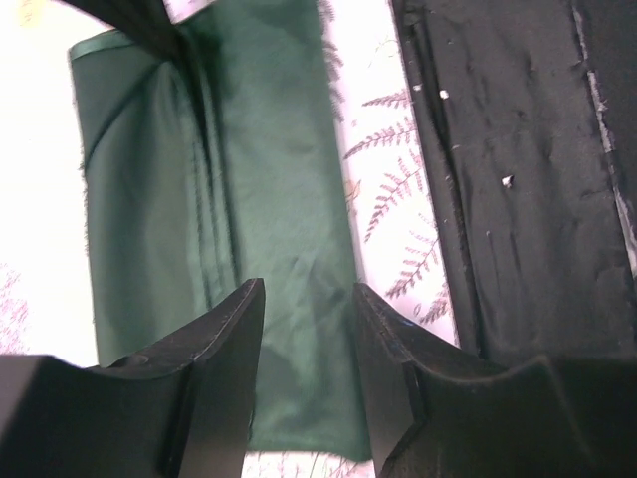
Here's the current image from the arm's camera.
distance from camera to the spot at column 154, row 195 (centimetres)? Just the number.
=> 22.2
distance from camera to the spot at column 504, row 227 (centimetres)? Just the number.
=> 17.5
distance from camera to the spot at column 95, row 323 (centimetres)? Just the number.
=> 22.5
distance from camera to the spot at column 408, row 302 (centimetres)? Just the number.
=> 18.6
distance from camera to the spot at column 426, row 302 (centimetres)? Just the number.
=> 18.3
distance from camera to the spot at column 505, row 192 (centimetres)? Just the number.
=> 17.6
